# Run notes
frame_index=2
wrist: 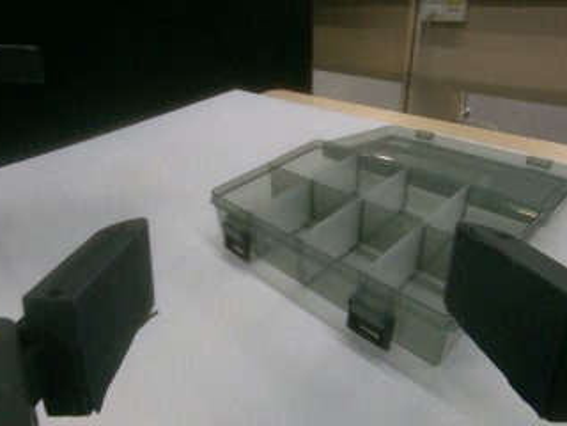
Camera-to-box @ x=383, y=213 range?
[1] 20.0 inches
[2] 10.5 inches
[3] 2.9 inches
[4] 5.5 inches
[2]
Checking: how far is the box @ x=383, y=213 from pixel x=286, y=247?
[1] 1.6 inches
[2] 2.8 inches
[2]
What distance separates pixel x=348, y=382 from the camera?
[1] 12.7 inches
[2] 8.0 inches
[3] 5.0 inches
[2]
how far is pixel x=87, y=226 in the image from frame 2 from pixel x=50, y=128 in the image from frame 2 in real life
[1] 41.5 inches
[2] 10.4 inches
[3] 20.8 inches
[3]
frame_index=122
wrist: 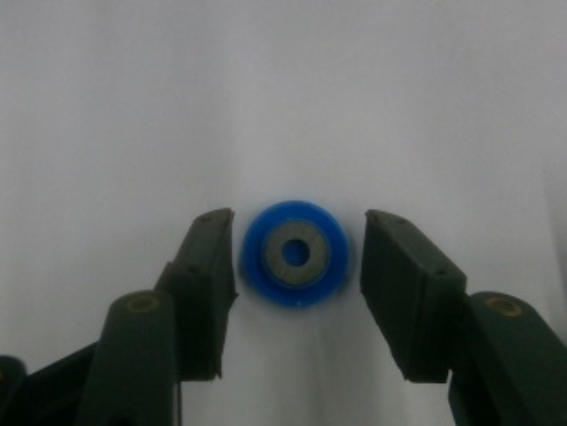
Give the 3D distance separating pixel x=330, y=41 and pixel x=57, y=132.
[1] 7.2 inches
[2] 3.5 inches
[2]
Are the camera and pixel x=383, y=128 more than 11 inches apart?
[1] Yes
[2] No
[2]
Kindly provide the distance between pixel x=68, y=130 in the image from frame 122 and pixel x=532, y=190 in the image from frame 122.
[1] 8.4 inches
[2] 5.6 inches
[2]
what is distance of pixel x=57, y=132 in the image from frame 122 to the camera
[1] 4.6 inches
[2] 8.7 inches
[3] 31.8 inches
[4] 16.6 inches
[1]
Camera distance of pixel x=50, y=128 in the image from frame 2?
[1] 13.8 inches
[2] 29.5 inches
[2]
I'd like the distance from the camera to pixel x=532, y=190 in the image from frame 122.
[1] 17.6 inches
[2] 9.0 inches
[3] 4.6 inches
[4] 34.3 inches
[3]
